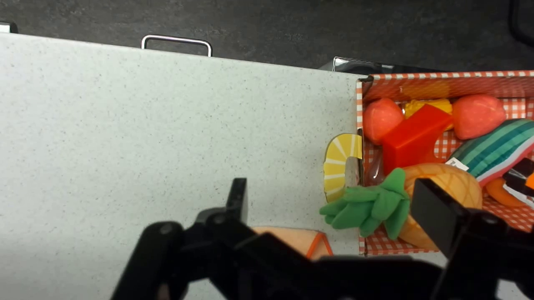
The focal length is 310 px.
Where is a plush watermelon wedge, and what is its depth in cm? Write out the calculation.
Pixel: (496, 146)
Edge pixels: (485, 135), (506, 171)
Size in pixels = sqrt((506 - 485)**2 + (171 - 135)**2) = 42 px
Real size ~ 4.5 cm
Depth = focal length * real size / size in pixels = 310 * 4.5 / 42 = 33.2 cm
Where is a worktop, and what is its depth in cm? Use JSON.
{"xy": [167, 125], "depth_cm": 37.8}
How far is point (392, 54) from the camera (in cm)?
123.6
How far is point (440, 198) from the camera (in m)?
0.134
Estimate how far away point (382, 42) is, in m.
1.227
